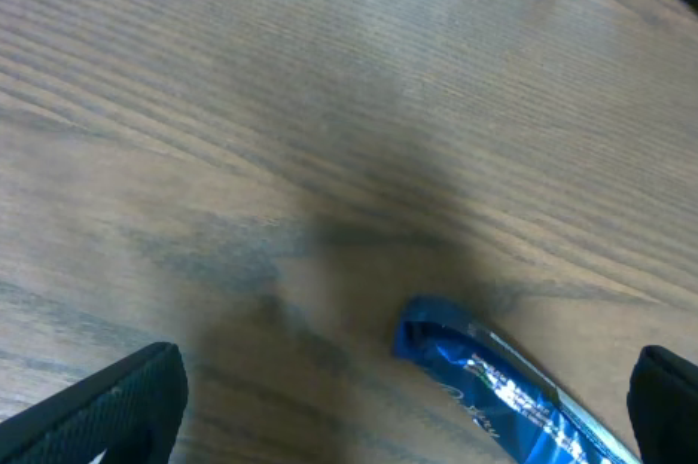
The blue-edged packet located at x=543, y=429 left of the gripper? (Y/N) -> N
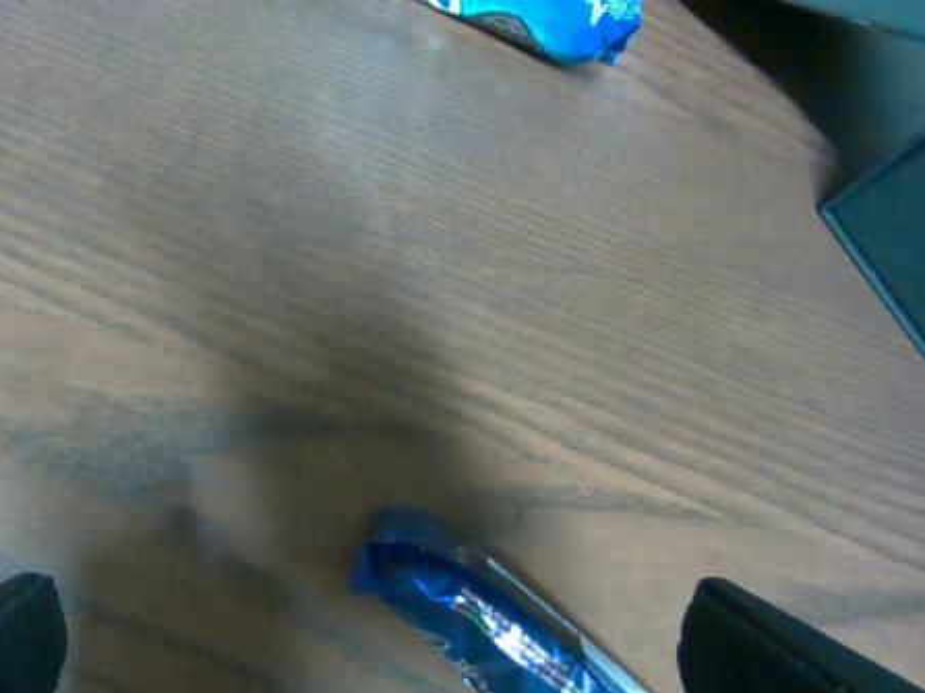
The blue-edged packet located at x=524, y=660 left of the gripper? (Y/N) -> N
